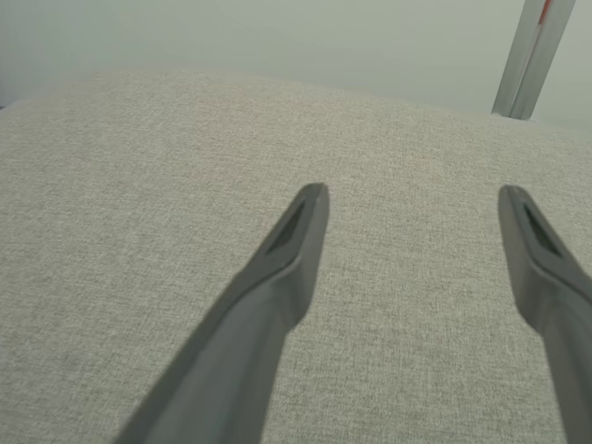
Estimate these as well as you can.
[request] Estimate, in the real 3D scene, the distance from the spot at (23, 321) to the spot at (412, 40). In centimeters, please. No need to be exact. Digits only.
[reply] 64
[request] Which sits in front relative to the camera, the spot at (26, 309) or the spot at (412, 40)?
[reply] spot at (26, 309)
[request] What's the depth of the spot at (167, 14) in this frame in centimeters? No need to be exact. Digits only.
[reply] 76
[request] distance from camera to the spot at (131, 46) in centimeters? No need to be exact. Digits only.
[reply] 82
